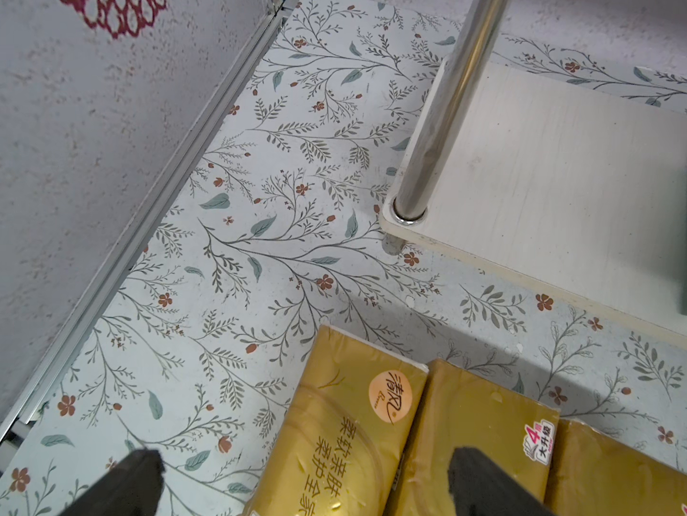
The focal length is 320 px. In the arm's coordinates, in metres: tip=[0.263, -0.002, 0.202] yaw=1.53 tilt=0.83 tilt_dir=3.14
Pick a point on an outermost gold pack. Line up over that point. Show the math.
Outermost gold pack: pixel (312, 512)
Going straight down, the gripper lands at: (321, 436)
Gap right in the picture ≈ -0.006 m
Gap up in the picture ≈ -0.038 m
Picture right, in the arm's axes = (cos(yaw), sin(yaw)) = (cos(1.53), sin(1.53)) = (0.041, 0.999)
Picture up, in the arm's axes = (-sin(yaw), cos(yaw)) = (-0.999, 0.041)
Move = gap right × picture right + gap up × picture up = -0.006 × (0.041, 0.999) + (-0.038) × (-0.999, 0.041) = (0.038, -0.008) m
Target = tip + move = (0.263, -0.002) + (0.038, -0.008) = (0.301, -0.010) m
Length of the move = √(0.038² + (-0.008)²) = 0.039 m
Lined up to begin with (within 0.02 m)? 0.039 ≥ 0.02, so no
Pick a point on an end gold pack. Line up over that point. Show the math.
End gold pack: pixel (631, 505)
Going straight down, the gripper lands at: (321, 436)
Gap right in the picture ≈ 0.182 m
Gap up in the picture ≈ -0.034 m
Picture right, in the arm's axes = (cos(yaw), sin(yaw)) = (cos(1.53), sin(1.53)) = (0.041, 0.999)
Picture up, in the arm's axes = (-sin(yaw), cos(yaw)) = (-0.999, 0.041)
Move = gap right × picture right + gap up × picture up = 0.182 × (0.041, 0.999) + (-0.034) × (-0.999, 0.041) = (0.041, 0.180) m
Target = tip + move = (0.263, -0.002) + (0.041, 0.180) = (0.304, 0.178) m
Length of the move = √(0.041² + 0.180²) = 0.185 m
Lined up to begin with (within 0.02 m)? 0.185 ≥ 0.02, so no
